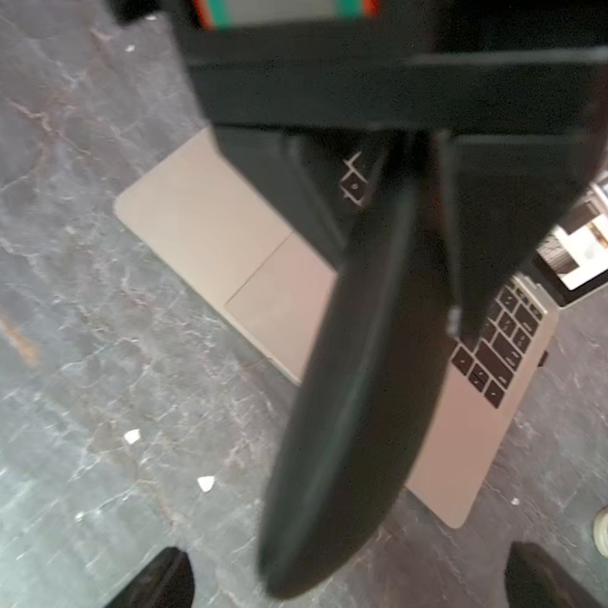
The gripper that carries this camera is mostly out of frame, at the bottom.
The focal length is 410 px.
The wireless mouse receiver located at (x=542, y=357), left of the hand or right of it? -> right
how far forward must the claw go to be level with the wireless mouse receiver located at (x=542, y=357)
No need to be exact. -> 26 centimetres
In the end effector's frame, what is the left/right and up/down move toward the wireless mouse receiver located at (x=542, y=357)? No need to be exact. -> 17 centimetres to the right / 9 centimetres down
